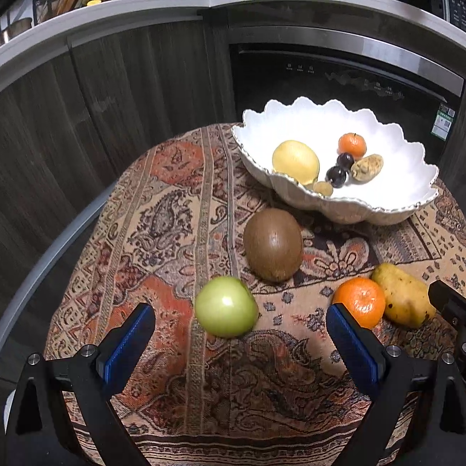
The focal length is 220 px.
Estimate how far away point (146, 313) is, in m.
0.098
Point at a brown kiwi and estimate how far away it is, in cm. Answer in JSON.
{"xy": [274, 245], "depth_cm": 17.1}
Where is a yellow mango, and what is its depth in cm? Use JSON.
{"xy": [403, 294], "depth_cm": 14.7}
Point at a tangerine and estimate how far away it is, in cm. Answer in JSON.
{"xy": [359, 302], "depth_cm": 14.8}
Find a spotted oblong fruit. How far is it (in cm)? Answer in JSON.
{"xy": [367, 167], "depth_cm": 25.0}
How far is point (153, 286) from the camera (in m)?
0.203
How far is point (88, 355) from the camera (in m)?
0.060
